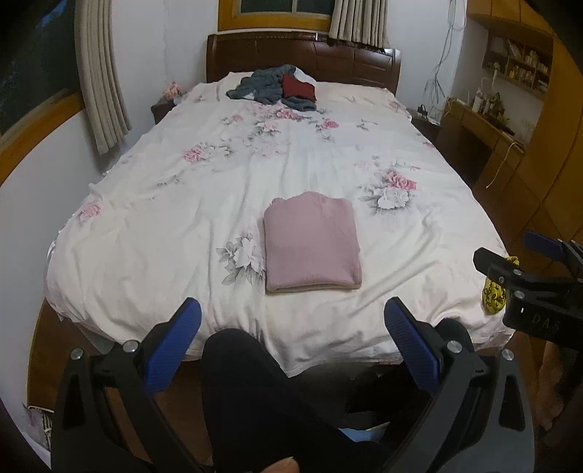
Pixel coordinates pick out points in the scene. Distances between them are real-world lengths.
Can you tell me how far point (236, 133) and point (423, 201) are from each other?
0.857 meters

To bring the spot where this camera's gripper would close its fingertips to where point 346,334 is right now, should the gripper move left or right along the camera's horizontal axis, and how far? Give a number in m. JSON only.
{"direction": "right", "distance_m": 0.115}

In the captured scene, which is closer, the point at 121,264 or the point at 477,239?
the point at 121,264

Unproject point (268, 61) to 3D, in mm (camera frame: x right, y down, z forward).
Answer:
(-205, -1526, 1456)

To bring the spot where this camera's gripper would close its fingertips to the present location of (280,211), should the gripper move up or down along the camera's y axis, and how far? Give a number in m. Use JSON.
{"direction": "up", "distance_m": 0.106}

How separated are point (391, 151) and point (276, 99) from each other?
82.0cm

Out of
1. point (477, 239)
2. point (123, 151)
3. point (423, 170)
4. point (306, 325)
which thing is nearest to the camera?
point (306, 325)

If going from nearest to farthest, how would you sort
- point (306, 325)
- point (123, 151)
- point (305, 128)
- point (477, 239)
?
1. point (306, 325)
2. point (477, 239)
3. point (305, 128)
4. point (123, 151)

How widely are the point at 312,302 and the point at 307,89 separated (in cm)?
148.2

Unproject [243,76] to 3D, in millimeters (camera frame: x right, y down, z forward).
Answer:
(-374, -1235, 1338)

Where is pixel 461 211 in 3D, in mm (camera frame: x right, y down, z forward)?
(649, -110, 680)

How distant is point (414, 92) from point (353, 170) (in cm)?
183.6

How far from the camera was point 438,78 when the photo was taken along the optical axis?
150.1 cm

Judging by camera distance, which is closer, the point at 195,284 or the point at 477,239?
the point at 195,284

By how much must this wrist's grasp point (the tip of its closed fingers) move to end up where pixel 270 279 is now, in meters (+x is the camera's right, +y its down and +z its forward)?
(-0.046, 0.049, 0.337)

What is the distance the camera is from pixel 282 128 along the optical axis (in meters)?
1.018

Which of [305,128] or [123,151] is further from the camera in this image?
[123,151]

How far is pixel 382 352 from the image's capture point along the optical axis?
17.32 inches

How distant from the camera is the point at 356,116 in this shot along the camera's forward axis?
3.941ft

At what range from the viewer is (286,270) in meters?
0.473

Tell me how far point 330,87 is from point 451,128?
1428mm

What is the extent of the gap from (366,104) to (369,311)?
1520mm

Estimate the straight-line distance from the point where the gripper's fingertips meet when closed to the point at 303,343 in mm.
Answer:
356

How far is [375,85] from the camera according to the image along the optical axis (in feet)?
5.230

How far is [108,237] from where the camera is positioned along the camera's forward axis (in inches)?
19.04

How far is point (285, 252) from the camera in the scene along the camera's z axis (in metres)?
0.494

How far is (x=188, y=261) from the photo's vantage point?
49.2cm
